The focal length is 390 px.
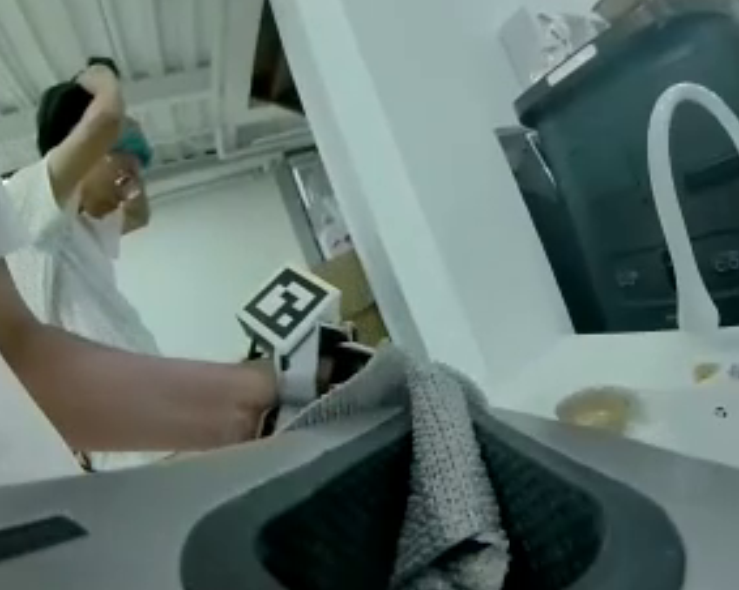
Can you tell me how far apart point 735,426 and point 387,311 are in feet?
4.518

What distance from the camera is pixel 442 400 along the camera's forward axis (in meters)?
0.103

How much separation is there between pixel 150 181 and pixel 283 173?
5.414ft

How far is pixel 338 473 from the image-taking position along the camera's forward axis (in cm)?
7.8

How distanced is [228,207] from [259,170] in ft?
1.505

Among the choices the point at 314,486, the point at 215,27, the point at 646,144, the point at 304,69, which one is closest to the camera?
the point at 314,486

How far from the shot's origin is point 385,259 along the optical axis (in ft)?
5.316

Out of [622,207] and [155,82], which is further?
[155,82]

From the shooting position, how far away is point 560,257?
0.932 m

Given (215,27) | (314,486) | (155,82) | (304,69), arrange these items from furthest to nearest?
(155,82) > (215,27) > (304,69) > (314,486)

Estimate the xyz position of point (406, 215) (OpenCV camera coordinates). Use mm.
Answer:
(66, -148, 727)

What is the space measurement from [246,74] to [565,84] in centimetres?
243.1

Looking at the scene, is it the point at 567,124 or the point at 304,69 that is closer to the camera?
the point at 567,124

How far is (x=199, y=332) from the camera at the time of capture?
11.346ft

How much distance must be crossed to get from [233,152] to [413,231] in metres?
3.269

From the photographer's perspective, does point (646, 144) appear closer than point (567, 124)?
Yes

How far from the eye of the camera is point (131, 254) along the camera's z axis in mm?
3360

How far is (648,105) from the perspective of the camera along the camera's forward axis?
549 millimetres

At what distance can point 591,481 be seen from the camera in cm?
6.5

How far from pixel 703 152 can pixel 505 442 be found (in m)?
0.731

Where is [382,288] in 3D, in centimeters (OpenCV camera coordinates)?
(5.3, -2.6, 167.2)

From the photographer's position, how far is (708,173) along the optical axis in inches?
19.89

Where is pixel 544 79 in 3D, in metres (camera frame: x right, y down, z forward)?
(0.349, -0.434, 0.670)
